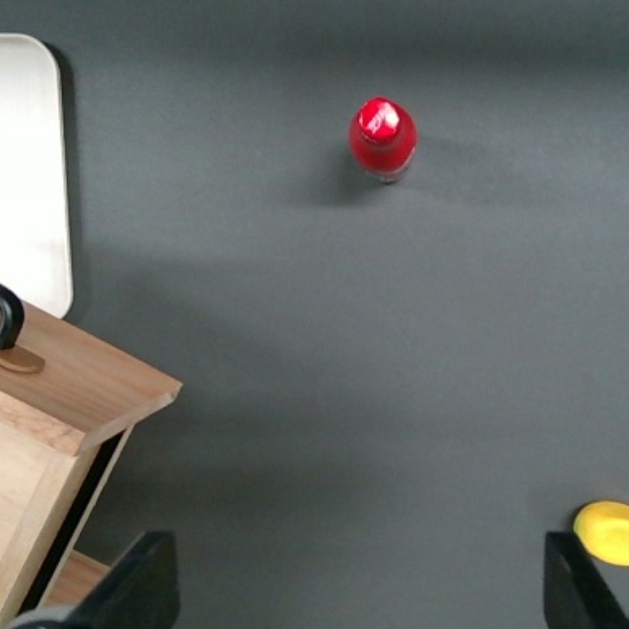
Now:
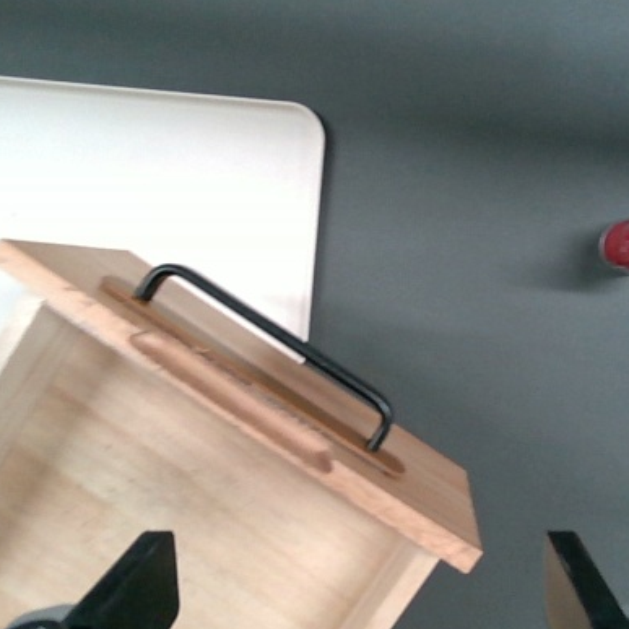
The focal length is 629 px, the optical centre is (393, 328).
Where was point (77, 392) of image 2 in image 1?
out of view
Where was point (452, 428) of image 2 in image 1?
[235, 359]
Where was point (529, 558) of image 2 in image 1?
[331, 486]
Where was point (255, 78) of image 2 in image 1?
out of view
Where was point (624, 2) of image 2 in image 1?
out of view
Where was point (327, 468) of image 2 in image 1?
out of view
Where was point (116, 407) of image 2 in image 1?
out of view
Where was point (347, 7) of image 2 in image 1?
out of view
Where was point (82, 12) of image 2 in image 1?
out of view
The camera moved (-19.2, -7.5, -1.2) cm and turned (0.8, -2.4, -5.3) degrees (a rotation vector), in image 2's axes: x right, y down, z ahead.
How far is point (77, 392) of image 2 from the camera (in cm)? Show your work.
Same point in image 1: out of view, so can't triangulate
Estimated depth ≈ 43.2 cm
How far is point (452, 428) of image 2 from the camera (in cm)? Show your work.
Same point in image 1: (235, 359)
Lens distortion: small
Corrected for the turn = (235, 359) rotated by (-0.8, 2.4, 5.3) degrees = (260, 354)
Shift in x = 260 − 452 = -192 px
Pixels from centre = 260 − 393 = -133 px
Depth = (focal length × move right − pixels from centre × move ahead) / shift = (629 × (-19.2) − (-133) × (-1.2)) / (-192) = (-12076.8 − 159.6) / (-192) = -12236.4 / (-192) = 63.7 cm
